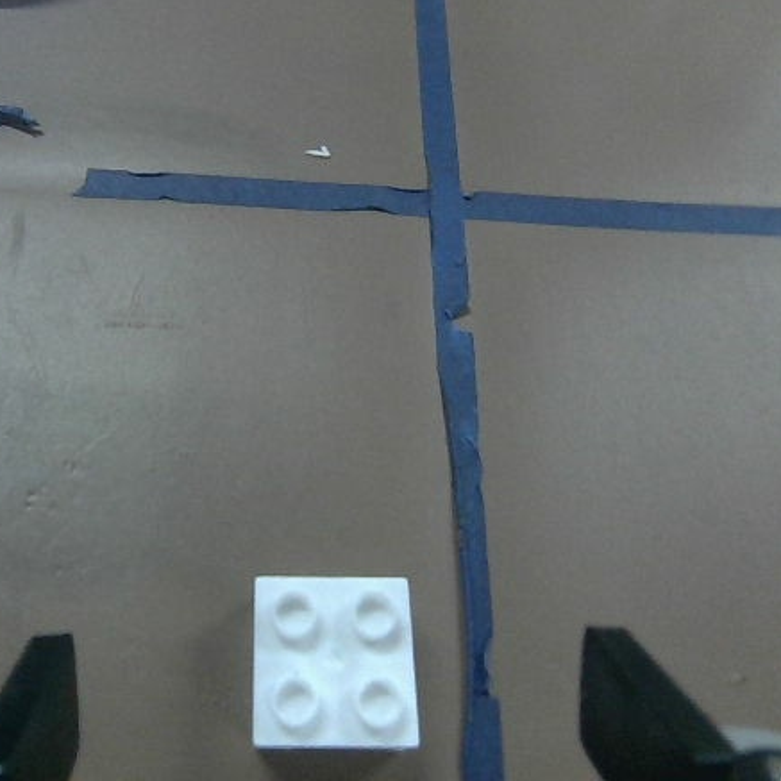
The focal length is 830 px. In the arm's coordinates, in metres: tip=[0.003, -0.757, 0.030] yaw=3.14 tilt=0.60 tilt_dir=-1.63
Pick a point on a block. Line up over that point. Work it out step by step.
Block: at (336, 658)
Going straight down, the gripper lands at: (324, 659)
Gap right in the image ~ 0.002 m
Gap up in the image ~ 0.000 m
Image right, in the arm's axes = (cos(yaw), sin(yaw)) = (cos(3.14), sin(3.14)) = (-1.000, 0.002)
Image up, in the arm's axes = (-sin(yaw), cos(yaw)) = (-0.002, -1.000)
Move = gap right * image right + gap up * image up = 0.002 * (-1.000, 0.002) + 0.000 * (-0.002, -1.000) = (-0.002, 0.000) m
Target = tip + move = (0.003, -0.757) + (-0.002, 0.000) = (0.001, -0.757) m
Length of the move = sqrt((-0.002)**2 + 0.000**2) = 0.002 m
Lined up to begin with (within 0.02 m)? 0.002 < 0.02, so yes
